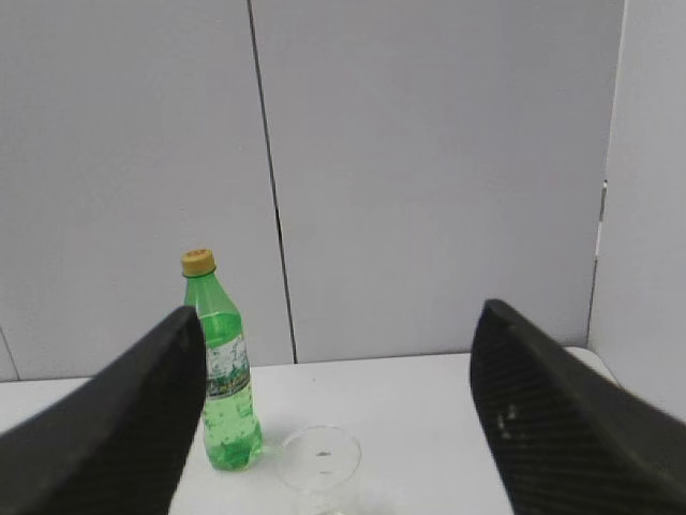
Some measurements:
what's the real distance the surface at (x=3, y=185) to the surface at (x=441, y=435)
Around 579 millimeters.
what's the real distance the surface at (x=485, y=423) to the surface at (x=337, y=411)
Around 533 millimeters.
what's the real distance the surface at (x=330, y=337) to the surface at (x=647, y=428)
Around 640 millimeters.
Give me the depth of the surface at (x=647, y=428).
Around 73 millimeters.
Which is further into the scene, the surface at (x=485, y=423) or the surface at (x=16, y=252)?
The surface at (x=16, y=252).
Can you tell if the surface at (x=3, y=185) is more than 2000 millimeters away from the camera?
No.
